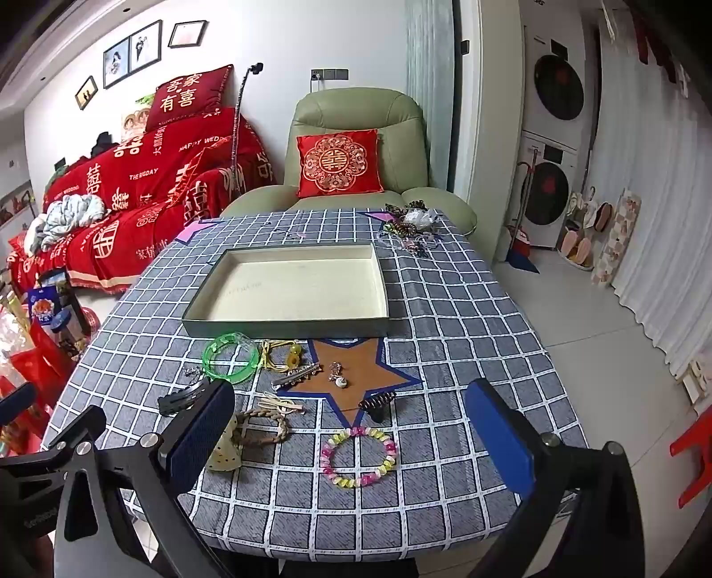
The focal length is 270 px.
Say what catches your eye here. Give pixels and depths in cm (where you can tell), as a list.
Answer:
- empty shallow tray [285, 327]: 34.1 cm
- pink-yellow bead bracelet [358, 456]
- yellow cord [283, 356]
- braided band [267, 427]
- green bangle [230, 357]
- metal clip [296, 377]: 30.5 cm

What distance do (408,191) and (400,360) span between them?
3.739 ft

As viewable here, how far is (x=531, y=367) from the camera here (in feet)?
0.991

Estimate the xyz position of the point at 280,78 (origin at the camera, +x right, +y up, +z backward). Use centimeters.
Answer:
(-47.2, 156.6, -137.0)

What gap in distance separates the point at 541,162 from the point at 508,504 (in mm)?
1962

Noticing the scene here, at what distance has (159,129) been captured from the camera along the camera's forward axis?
128.4cm

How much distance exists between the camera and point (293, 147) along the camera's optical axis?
1.295m

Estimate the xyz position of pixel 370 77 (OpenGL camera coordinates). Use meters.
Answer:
(0.155, 1.589, -1.424)

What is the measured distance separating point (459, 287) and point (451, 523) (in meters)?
0.373

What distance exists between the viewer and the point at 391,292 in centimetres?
43.7

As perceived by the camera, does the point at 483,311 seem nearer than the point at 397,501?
No

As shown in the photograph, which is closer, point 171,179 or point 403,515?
point 403,515

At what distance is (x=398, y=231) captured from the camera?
1.959 ft

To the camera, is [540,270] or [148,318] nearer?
[148,318]

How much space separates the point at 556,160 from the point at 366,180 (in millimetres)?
1420

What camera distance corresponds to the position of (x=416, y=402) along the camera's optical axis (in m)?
0.281

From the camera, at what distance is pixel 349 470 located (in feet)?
0.735

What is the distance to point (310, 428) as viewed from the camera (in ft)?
0.852
